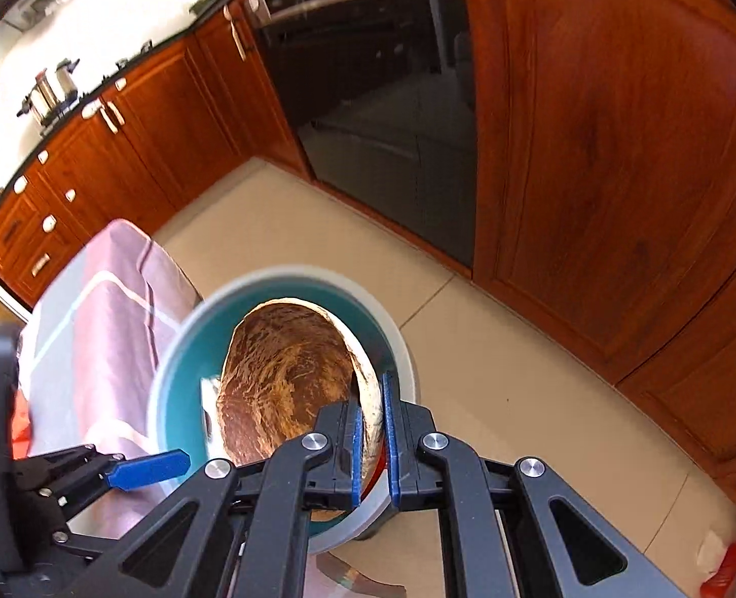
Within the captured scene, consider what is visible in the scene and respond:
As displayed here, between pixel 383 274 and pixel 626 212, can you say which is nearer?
pixel 626 212

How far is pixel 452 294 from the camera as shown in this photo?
0.714m

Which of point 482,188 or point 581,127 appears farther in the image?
point 482,188

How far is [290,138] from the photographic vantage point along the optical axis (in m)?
0.807

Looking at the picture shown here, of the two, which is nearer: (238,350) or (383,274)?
(238,350)

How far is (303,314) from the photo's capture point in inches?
5.87

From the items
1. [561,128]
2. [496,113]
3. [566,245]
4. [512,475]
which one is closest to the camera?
[512,475]

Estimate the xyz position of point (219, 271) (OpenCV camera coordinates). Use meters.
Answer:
(-0.496, -0.092, 0.956)

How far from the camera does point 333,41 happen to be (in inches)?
15.40

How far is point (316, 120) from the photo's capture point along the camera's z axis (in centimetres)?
64.5

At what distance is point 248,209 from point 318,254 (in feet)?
1.468

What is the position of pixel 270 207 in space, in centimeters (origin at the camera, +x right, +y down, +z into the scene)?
(-35.8, -34.0, 107.9)

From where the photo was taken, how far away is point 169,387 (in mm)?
239

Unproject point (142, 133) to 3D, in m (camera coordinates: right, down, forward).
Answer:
(-0.845, -0.621, 0.814)

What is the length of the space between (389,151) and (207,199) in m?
0.987

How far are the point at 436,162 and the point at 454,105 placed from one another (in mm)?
124

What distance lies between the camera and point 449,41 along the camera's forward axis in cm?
26.4

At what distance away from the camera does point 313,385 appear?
0.521ft

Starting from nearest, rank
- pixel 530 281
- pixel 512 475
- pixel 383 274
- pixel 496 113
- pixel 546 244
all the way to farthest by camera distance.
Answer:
pixel 512 475 < pixel 496 113 < pixel 546 244 < pixel 530 281 < pixel 383 274

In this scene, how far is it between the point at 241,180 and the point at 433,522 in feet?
4.595

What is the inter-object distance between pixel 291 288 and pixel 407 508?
22.6cm

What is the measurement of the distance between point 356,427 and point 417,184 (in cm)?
53.4

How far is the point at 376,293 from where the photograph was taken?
0.767 meters
